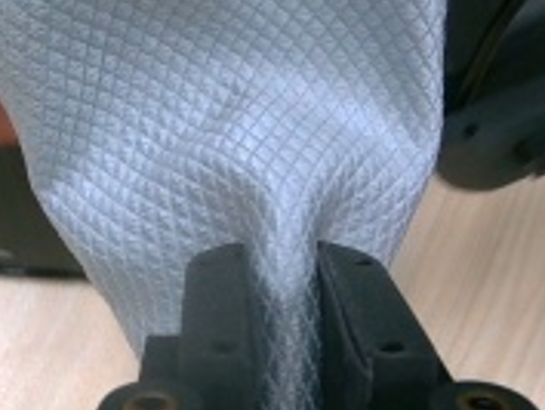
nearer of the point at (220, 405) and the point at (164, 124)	The point at (220, 405).
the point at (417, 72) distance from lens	10 cm.
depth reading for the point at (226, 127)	9 cm.
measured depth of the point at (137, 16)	9 cm.
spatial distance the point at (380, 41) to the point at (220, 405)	5 cm.
